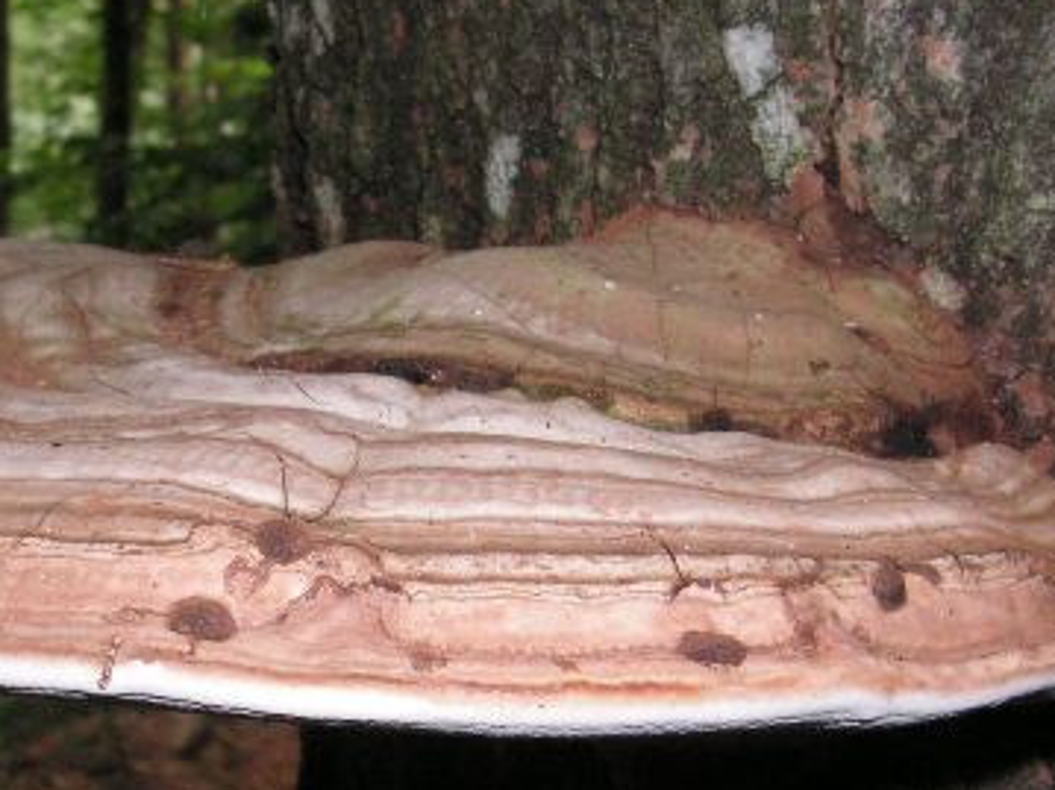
What distance is there between the white lichen at [768, 101] and the fungus cap at [336, 488] in cm? 12.6
Checking: how far is the white lichen at [768, 101] from my camera right now in cm? 36.7
Looking at this picture, how long is the white lichen at [768, 101] in cm? 3.1
